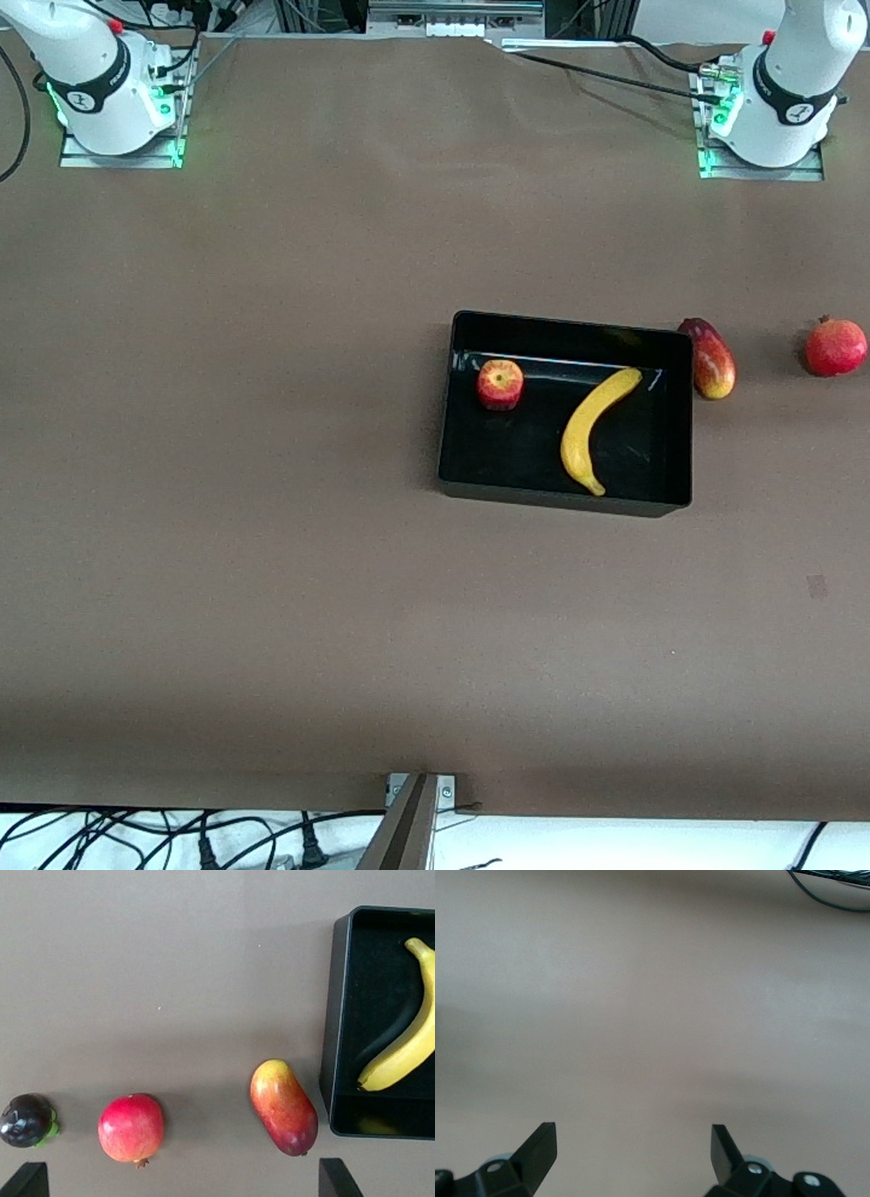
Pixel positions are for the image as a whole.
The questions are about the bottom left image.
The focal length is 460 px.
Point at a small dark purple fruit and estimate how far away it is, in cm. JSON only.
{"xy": [27, 1121], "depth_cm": 53.8}
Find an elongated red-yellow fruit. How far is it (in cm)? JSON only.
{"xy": [284, 1107], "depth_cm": 52.9}
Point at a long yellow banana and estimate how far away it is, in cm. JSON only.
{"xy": [420, 1017], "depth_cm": 54.6}
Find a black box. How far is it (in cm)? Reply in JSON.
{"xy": [338, 1015], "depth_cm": 48.0}
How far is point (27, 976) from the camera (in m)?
0.560
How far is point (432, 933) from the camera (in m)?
0.549
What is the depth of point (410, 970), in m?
0.557
